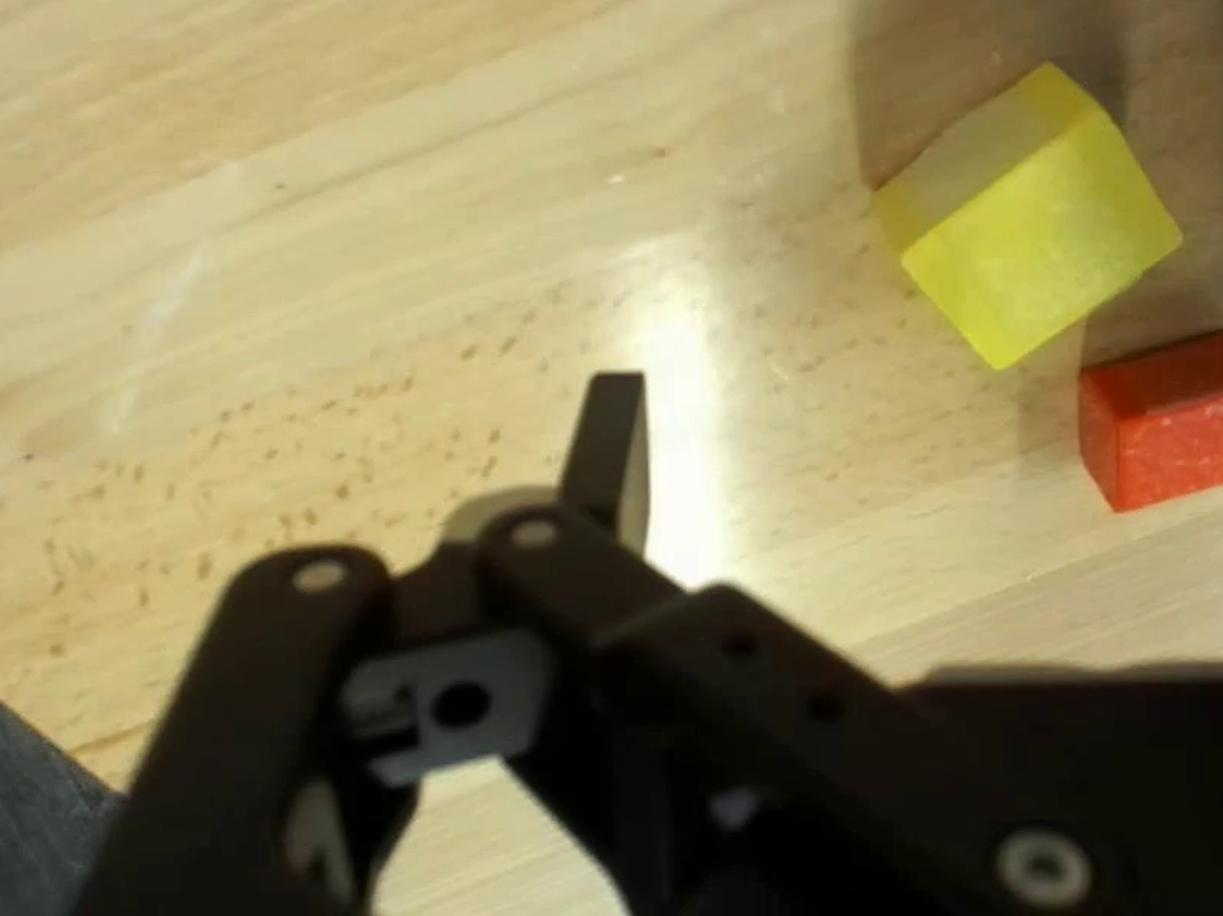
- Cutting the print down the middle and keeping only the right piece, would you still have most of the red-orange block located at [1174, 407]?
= yes
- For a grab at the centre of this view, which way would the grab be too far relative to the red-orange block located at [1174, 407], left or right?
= left
